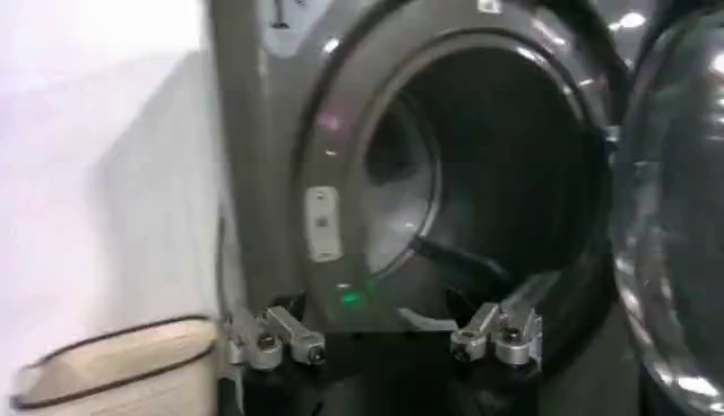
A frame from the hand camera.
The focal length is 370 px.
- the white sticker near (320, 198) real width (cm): 3.7
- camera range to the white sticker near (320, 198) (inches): 17.1
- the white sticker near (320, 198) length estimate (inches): 3.5
